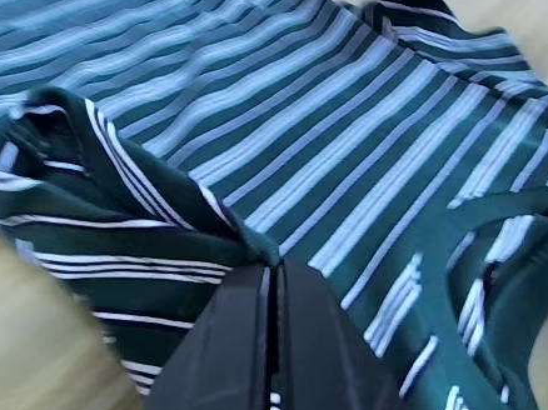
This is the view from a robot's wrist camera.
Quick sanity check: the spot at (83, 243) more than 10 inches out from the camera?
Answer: No
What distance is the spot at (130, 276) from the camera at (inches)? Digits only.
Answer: 4.8
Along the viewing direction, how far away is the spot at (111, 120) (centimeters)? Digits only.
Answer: 20.3
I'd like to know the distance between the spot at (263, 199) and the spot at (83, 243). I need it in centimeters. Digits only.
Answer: 8.8
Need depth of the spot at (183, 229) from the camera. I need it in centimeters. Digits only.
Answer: 12.2
